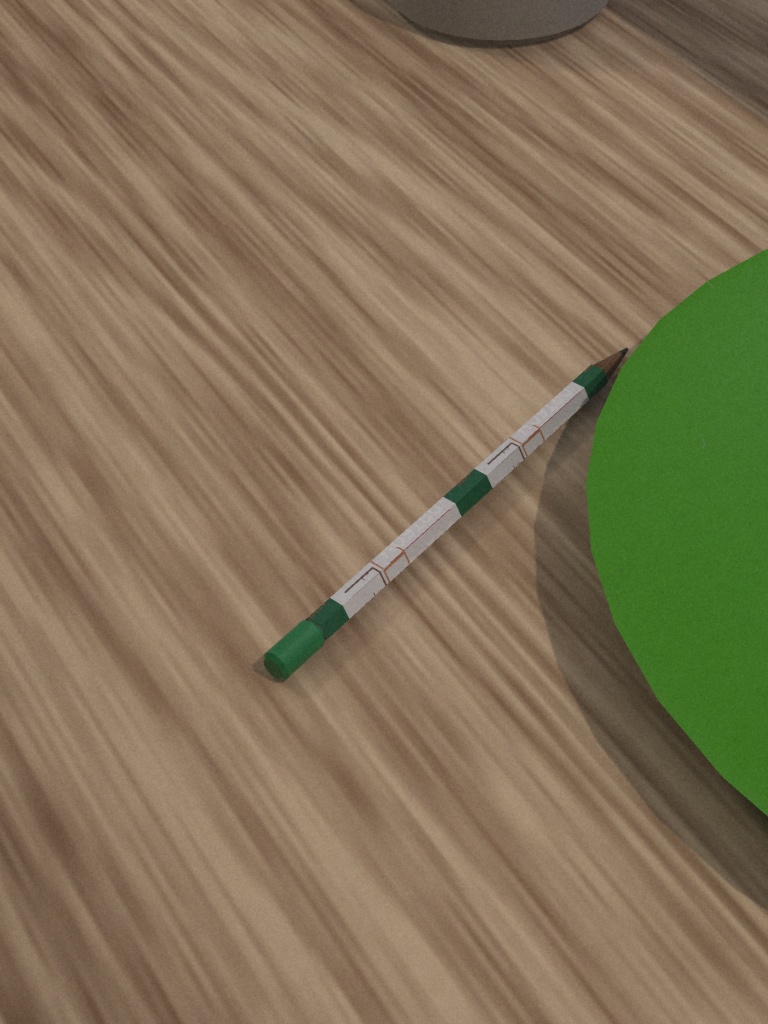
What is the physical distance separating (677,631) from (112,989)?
13.2cm

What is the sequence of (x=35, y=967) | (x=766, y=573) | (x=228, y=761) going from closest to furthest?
(x=35, y=967) → (x=228, y=761) → (x=766, y=573)

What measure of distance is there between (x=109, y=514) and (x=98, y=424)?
0.03m

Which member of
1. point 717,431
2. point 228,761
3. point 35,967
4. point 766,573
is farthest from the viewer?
point 717,431

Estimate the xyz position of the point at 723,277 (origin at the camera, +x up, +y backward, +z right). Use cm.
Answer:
(5.9, -42.0, 8.6)

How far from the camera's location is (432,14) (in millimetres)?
537

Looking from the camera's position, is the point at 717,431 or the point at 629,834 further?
the point at 717,431

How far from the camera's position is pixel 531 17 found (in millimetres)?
531

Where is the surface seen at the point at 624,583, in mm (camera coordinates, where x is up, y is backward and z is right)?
(-15, -347, 50)

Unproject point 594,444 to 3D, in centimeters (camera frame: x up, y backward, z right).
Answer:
(1.5, -37.6, 4.8)

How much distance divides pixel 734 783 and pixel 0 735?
5.87 inches

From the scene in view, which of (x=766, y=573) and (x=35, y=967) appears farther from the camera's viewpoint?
(x=766, y=573)

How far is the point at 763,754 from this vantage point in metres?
0.32

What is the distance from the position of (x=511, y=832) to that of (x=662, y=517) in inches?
3.23

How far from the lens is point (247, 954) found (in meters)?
0.31

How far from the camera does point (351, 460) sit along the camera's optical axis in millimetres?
402

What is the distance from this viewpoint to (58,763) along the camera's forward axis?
1.113 feet

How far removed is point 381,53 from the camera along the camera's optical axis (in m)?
0.54

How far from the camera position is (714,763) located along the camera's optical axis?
31.3 centimetres

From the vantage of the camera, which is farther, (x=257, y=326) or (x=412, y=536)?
(x=257, y=326)

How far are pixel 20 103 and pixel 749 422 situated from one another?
259mm

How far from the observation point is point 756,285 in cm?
42.0

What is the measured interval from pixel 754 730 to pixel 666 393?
0.326 ft
